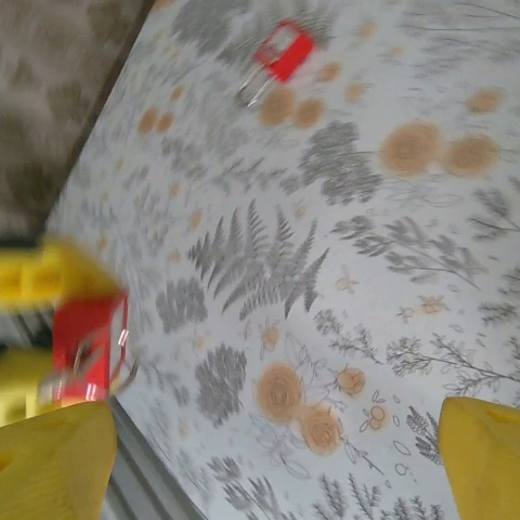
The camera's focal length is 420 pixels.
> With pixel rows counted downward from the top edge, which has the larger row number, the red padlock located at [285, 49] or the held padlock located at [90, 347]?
the held padlock
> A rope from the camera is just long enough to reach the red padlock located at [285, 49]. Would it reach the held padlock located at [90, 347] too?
yes
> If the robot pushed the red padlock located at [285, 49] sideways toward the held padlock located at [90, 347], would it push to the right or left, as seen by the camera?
left
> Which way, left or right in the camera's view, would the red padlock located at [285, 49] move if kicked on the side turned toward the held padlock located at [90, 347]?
right
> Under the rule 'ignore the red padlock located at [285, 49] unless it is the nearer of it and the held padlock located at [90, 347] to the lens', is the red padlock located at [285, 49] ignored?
yes
